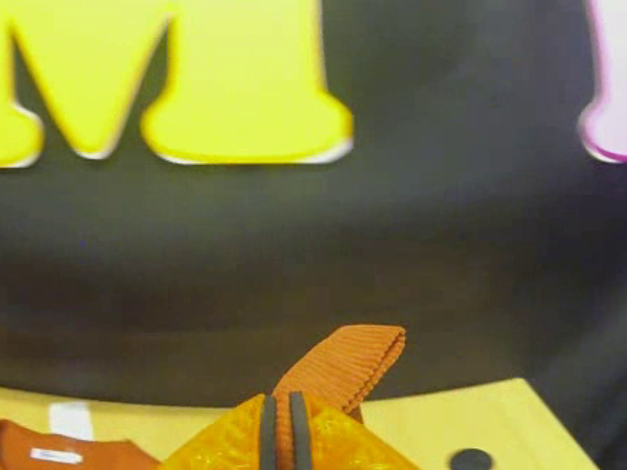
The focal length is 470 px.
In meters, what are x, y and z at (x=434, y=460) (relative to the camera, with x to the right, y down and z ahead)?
(0.139, 0.293, 0.453)

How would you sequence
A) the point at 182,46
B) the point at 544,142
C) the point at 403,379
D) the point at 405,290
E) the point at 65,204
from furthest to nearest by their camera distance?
the point at 403,379 > the point at 405,290 > the point at 544,142 > the point at 65,204 > the point at 182,46

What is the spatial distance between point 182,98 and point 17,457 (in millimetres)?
472

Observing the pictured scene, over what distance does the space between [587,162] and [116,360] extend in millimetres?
535

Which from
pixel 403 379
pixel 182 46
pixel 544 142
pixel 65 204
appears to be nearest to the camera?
pixel 182 46

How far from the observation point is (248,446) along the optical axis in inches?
4.12

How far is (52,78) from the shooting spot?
0.956 ft

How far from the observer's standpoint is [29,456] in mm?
387

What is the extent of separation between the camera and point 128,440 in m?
0.450

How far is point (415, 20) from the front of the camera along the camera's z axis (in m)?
0.320

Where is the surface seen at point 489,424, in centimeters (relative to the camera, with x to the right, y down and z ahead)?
(22.3, 27.5, 50.4)

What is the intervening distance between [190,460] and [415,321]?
0.391m

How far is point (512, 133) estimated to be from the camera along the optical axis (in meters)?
0.368

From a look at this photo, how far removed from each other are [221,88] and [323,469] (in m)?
0.295

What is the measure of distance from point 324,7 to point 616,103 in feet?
1.013

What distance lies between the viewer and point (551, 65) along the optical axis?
1.150 ft

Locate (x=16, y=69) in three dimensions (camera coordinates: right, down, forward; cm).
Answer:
(-23.4, -14.4, 28.4)

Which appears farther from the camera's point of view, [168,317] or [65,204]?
[168,317]

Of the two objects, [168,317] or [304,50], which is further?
[168,317]

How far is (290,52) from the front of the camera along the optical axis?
12.26 inches

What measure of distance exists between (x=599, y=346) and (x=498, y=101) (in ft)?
1.462

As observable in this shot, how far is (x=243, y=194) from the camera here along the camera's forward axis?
0.354m

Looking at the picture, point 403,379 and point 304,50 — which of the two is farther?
point 403,379
